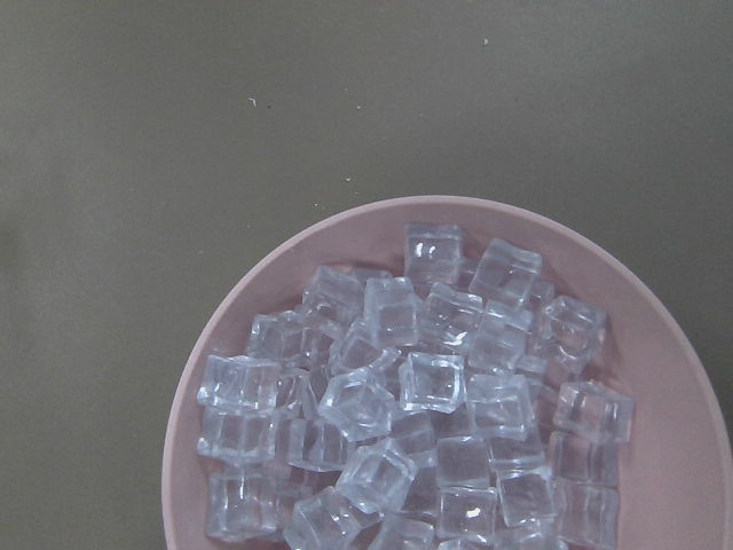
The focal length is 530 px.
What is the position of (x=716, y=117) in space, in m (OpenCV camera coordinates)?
(0.207, -0.095, 0.314)

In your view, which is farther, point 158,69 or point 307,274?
point 158,69

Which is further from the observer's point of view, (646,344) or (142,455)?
(142,455)

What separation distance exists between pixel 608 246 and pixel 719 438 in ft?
0.450

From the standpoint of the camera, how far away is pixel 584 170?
1.029ft

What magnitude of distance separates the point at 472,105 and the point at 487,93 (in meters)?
0.013

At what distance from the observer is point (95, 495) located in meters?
0.290

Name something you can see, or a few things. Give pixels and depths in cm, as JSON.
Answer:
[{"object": "ice", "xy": [431, 383], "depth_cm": 22.7}]

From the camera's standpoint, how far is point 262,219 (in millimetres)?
325

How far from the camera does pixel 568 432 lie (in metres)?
0.232

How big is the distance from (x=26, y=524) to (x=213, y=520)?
15.7cm

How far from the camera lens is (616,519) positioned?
0.741 feet

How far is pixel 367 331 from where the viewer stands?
0.229m

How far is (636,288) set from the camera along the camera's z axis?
20.0 centimetres

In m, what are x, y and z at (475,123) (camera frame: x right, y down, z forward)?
(0.067, -0.095, 0.328)

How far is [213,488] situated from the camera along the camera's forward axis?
0.207 metres

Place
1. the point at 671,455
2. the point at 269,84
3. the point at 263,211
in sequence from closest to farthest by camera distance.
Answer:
the point at 671,455 < the point at 263,211 < the point at 269,84

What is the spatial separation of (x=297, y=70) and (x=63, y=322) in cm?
21.4
